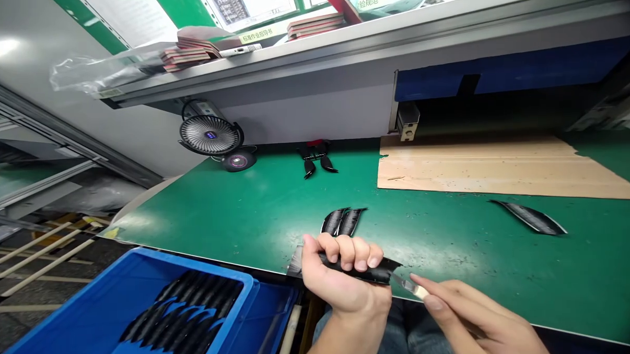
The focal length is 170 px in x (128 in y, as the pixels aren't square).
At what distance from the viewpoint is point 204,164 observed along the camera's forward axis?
0.817 meters

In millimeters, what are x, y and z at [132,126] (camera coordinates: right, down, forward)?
(-1681, -613, 1676)

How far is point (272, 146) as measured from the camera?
822mm

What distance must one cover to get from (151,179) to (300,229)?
203.4 centimetres

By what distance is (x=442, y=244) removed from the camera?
29.6cm

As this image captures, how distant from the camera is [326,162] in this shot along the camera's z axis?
568 millimetres

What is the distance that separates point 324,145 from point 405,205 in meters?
0.445

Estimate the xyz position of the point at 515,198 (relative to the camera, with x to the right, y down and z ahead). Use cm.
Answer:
(44.7, 6.4, 33.5)

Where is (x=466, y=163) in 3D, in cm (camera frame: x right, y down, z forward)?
(42.9, -5.0, 44.0)

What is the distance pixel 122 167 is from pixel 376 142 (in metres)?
2.312

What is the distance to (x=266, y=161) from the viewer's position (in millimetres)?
721

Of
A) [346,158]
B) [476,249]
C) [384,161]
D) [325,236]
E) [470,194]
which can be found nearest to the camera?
[325,236]

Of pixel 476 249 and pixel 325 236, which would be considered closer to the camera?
pixel 325 236

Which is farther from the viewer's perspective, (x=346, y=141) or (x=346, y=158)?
(x=346, y=141)

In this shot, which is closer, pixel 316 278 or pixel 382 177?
pixel 316 278

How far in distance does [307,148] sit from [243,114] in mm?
339

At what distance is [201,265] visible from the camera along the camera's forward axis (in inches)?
15.72

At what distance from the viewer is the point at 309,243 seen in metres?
0.185

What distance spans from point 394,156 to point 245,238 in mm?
539

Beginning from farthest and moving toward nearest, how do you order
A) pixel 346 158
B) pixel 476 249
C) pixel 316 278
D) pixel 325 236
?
pixel 346 158 > pixel 476 249 > pixel 325 236 > pixel 316 278

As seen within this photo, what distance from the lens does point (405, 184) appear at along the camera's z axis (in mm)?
427

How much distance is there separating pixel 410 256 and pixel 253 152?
2.573ft

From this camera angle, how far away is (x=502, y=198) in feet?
1.121
